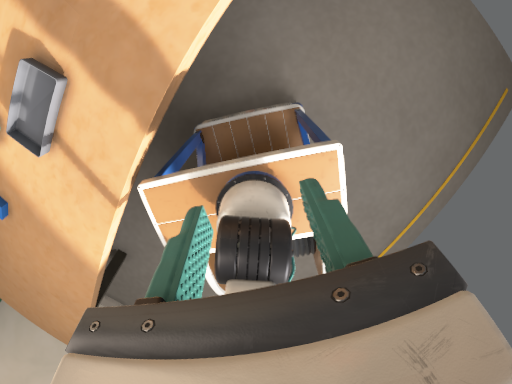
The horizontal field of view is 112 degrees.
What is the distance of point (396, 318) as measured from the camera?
0.045m

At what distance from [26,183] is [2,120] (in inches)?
8.64

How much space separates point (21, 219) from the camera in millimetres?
668

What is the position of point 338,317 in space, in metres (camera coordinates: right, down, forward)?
(0.018, 0.027, 0.050)

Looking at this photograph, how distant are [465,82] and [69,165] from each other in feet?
6.698

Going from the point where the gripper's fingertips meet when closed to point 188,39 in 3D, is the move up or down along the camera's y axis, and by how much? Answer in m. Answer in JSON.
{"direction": "up", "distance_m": 0.317}

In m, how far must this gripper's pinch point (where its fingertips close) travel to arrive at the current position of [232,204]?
0.371

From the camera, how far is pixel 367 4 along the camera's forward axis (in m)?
1.051

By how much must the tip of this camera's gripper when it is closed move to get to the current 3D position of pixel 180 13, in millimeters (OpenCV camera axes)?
(-152, -371, 276)

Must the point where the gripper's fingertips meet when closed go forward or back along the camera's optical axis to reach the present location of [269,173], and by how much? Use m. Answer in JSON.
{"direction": "forward", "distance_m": 0.453}

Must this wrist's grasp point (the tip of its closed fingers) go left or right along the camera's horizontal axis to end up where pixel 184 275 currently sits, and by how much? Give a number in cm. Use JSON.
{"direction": "left", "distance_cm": 2.8}

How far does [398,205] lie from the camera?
5.217 feet

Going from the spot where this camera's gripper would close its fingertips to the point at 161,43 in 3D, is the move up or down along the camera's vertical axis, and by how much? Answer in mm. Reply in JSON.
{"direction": "up", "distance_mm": 316}

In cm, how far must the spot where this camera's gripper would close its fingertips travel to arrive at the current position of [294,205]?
50.1

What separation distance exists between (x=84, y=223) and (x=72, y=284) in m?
0.359

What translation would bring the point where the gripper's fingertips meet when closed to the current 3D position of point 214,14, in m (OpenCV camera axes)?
(-0.085, -0.377, 0.298)

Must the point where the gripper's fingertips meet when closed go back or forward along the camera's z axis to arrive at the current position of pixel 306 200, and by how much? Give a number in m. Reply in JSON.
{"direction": "back", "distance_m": 0.026}

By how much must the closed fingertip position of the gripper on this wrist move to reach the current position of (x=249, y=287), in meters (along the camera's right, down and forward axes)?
(-0.010, 0.145, 0.251)

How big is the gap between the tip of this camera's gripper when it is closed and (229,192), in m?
0.409

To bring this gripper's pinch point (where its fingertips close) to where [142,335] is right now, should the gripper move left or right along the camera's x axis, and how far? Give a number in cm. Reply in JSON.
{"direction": "left", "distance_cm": 2.9}
